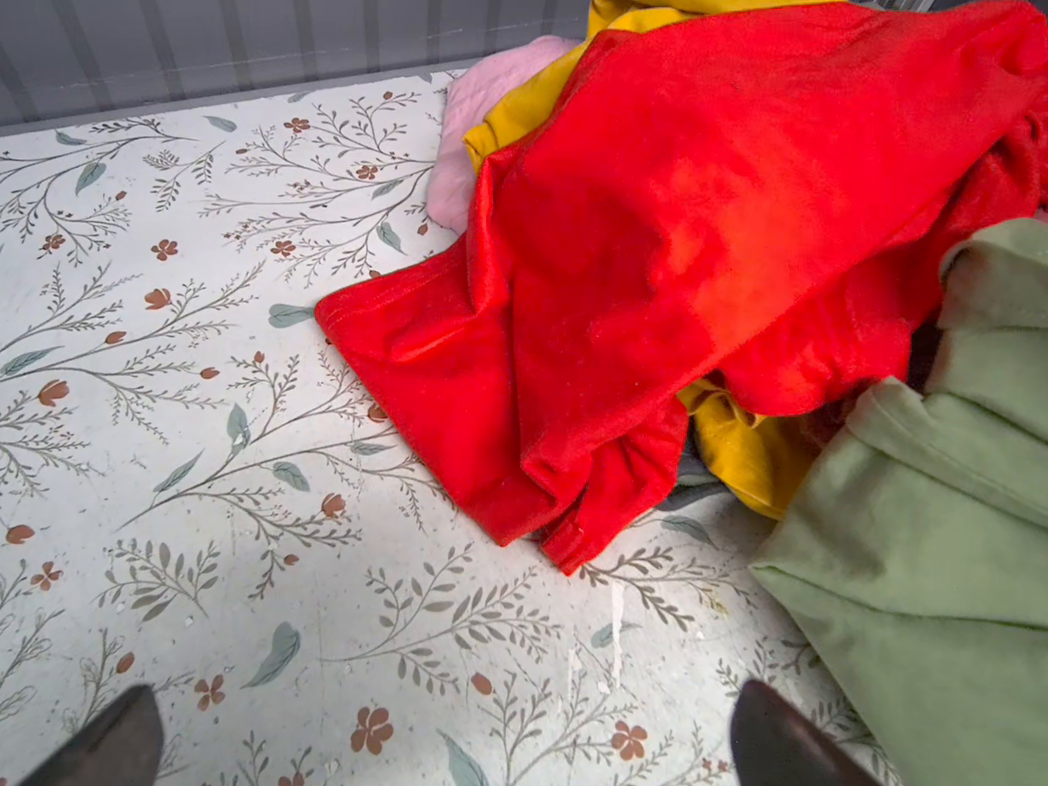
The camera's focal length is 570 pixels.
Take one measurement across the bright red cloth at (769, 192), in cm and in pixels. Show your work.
True span ≈ 39.4 cm
Endpoints: (395, 424), (1045, 23)
Span in the image = √((1045 - 395)² + (424 - 23)²) = 764 px
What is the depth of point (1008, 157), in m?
0.26
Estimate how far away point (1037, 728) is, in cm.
18.5
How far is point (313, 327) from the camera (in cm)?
33.8
